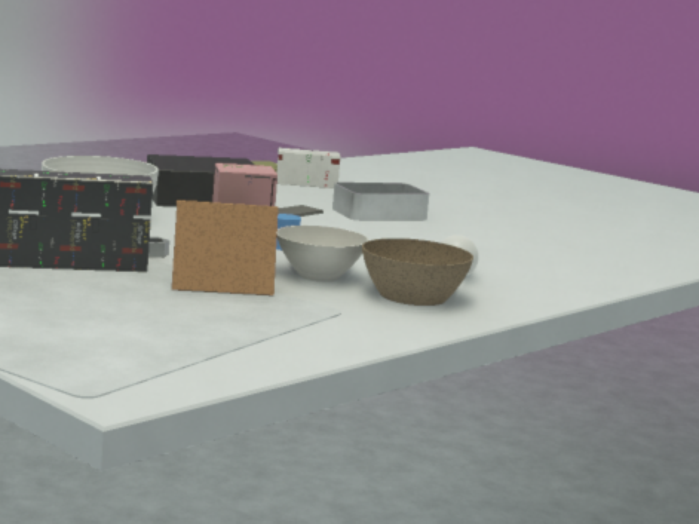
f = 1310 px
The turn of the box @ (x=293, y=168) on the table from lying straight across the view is 3 degrees.
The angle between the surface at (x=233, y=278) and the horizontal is 70 degrees.
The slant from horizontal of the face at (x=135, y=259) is 90 degrees.
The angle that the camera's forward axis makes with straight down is 77 degrees.
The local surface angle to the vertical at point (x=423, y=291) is 30 degrees.
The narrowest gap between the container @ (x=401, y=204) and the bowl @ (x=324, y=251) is 225 millimeters.
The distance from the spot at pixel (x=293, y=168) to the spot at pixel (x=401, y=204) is 204 millimeters.
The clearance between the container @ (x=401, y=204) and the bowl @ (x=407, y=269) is 260 millimeters.
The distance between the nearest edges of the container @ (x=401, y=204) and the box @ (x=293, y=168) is 110 millimeters.
